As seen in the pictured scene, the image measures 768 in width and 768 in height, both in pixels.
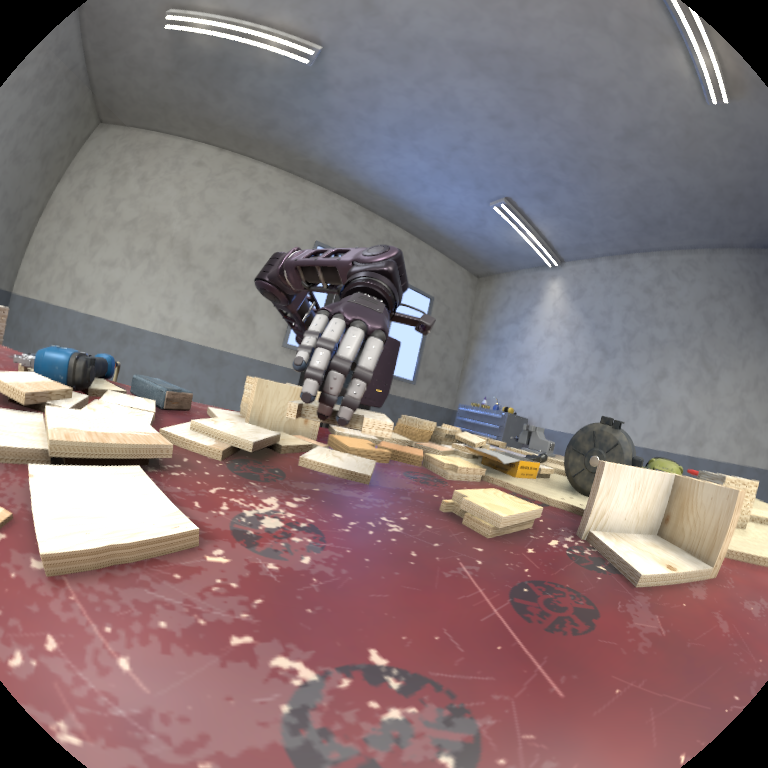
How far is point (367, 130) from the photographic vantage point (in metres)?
1.761

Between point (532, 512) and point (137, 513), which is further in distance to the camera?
point (532, 512)

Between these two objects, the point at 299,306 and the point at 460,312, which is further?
the point at 460,312

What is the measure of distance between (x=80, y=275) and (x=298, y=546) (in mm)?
3156

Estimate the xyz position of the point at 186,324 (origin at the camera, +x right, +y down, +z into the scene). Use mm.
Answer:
(-1740, -524, 2134)

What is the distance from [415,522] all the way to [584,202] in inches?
115.56

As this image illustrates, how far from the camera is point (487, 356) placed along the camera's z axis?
11.943 feet

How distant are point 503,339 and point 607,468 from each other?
354.3 centimetres

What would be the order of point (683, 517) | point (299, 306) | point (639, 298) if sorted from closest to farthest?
point (683, 517)
point (299, 306)
point (639, 298)

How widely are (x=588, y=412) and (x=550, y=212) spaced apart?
198.4 cm

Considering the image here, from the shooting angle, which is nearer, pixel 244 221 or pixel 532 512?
pixel 532 512

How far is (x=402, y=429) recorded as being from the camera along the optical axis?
0.792 meters

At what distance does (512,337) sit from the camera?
3362 millimetres

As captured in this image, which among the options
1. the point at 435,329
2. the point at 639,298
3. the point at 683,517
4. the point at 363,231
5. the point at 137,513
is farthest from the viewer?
the point at 435,329

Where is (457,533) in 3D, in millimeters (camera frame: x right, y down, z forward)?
(65, 132, 230)

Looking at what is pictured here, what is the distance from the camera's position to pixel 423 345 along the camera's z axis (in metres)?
3.516

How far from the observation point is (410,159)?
6.690 ft

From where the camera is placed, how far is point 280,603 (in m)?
0.100

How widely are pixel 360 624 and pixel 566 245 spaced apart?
3563mm

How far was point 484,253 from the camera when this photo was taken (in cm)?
331.6

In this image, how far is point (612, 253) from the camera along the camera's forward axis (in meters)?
2.282

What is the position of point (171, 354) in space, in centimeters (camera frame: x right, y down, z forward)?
(-186.0, -25.8, 208.3)

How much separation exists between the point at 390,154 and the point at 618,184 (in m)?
1.977
